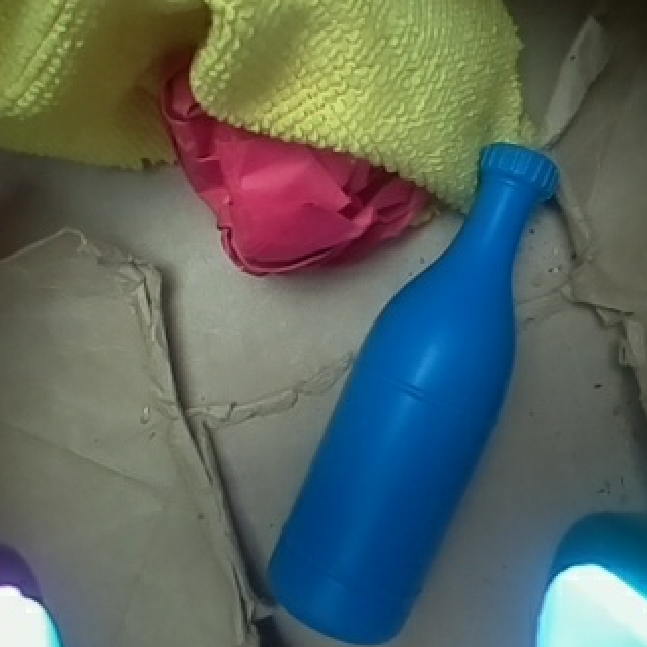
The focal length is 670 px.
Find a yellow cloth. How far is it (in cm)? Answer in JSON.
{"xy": [264, 13], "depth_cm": 9.8}
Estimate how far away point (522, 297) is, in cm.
16.9
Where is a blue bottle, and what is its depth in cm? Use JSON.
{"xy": [408, 420], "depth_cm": 14.6}
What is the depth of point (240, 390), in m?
0.182
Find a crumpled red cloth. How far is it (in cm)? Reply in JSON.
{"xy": [284, 183], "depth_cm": 13.2}
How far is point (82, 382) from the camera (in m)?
0.186
